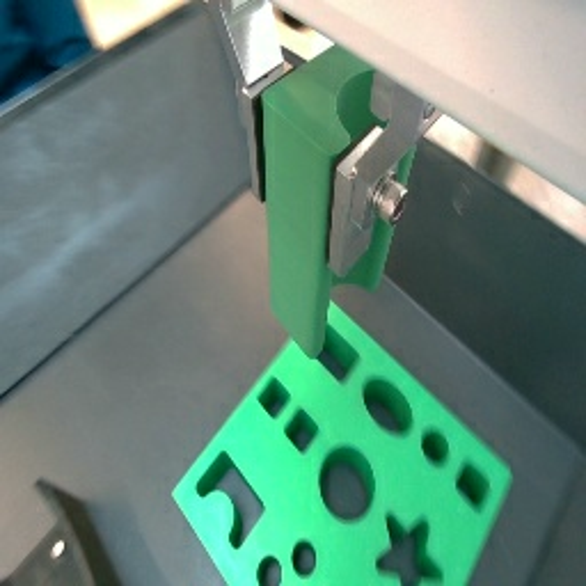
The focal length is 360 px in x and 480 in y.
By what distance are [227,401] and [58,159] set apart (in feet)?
1.040

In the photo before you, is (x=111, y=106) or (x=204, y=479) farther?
(x=111, y=106)

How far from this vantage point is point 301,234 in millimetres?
139

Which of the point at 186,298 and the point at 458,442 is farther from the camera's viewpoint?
the point at 186,298

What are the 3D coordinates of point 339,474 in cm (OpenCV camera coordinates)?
(5.8, 14.8, 38.4)

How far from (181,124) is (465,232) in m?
0.404

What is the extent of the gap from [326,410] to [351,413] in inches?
1.01

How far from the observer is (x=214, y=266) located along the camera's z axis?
0.520 metres

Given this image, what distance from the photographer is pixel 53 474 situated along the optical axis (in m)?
0.402

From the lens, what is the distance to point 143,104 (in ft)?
1.641

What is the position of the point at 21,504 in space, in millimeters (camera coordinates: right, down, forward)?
(-292, 175, 390)

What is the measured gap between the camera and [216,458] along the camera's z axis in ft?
1.168

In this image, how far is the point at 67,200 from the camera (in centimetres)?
46.1

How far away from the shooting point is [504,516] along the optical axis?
0.362m

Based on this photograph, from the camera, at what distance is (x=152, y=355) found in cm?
46.1

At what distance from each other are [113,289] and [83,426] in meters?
0.144

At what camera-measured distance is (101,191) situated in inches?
18.96

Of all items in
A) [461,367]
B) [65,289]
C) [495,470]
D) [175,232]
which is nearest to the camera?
[495,470]

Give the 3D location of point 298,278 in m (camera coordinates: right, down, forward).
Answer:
(0.005, -0.005, 0.154)

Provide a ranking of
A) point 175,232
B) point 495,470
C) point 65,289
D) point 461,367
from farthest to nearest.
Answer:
point 175,232 > point 65,289 > point 461,367 > point 495,470

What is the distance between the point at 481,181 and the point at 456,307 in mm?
132

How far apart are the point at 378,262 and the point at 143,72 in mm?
458

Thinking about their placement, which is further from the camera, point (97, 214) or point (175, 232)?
point (175, 232)
